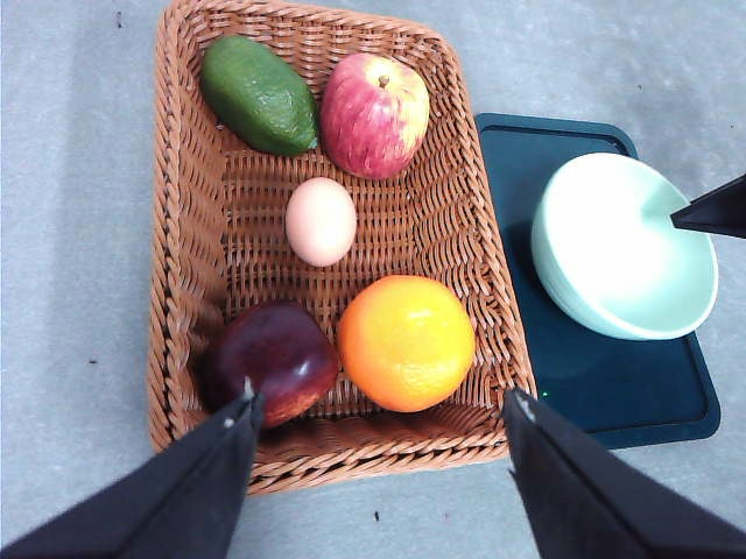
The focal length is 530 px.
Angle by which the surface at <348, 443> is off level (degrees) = 68
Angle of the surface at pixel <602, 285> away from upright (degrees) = 79
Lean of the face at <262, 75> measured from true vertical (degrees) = 73
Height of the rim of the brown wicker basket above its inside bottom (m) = 0.057
